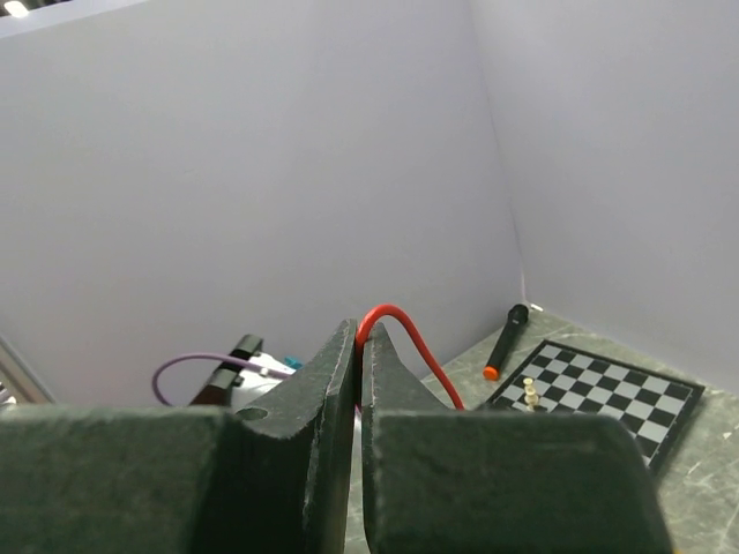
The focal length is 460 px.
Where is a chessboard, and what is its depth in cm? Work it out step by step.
Position in the image: (575, 381)
Edge pixels: (518, 369), (680, 430)
Size in pixels = √((680 - 518)² + (430 - 369)²) = 173 px
True size ≈ 30.6 cm
Distance from the camera = focal length × true size / size in pixels = 460 × 30.6 / 173 = 81.4 cm
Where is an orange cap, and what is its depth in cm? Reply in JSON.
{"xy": [491, 374], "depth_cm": 99.1}
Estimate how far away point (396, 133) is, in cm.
91.1
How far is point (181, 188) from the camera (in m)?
0.746
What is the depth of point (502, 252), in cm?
114.0
